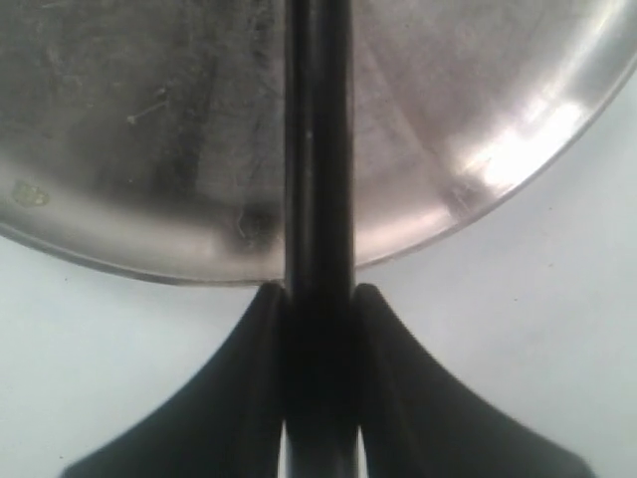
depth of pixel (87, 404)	18.8 centimetres.
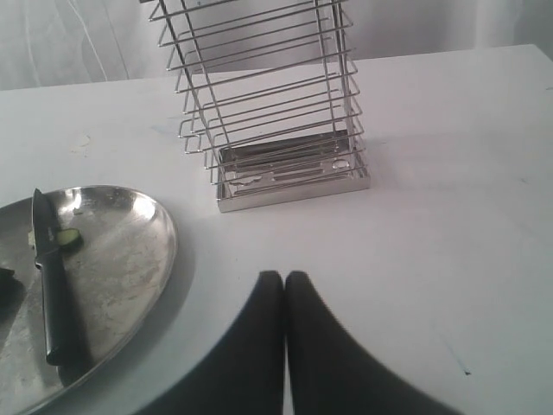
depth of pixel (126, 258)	37.8 centimetres.
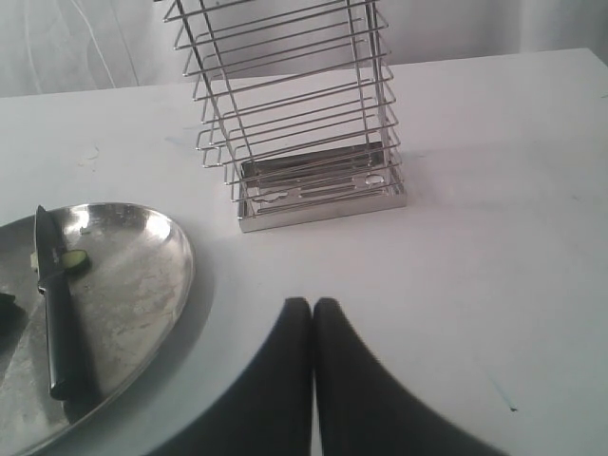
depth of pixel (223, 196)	47.5 centimetres.
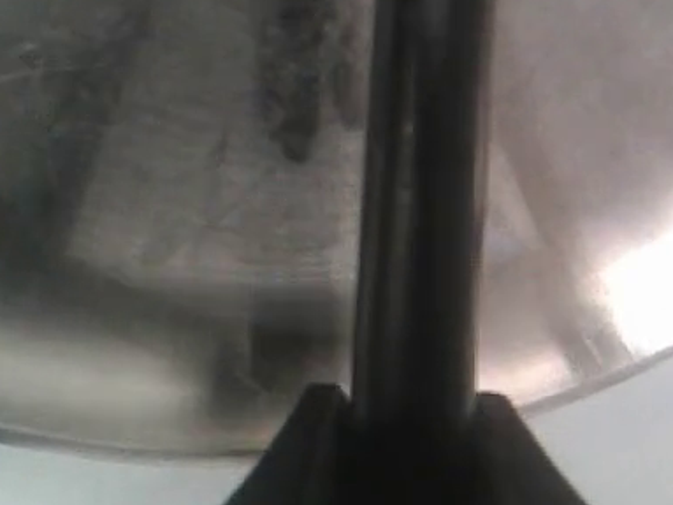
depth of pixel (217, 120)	13.7 centimetres.
